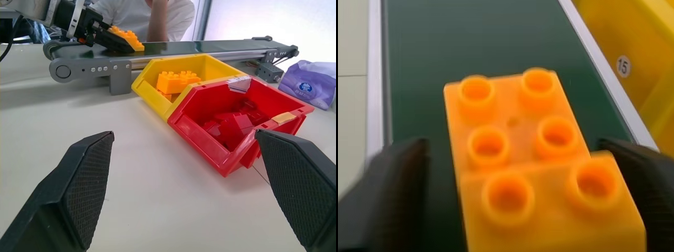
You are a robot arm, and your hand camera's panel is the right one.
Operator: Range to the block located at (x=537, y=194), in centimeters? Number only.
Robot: 7
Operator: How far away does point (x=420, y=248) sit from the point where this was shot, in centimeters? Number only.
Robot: 8
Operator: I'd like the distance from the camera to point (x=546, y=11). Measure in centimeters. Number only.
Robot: 16
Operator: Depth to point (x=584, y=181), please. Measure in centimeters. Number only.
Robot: 8
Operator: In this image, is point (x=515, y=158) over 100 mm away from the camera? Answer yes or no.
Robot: no
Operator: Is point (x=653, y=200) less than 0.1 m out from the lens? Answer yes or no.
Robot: yes
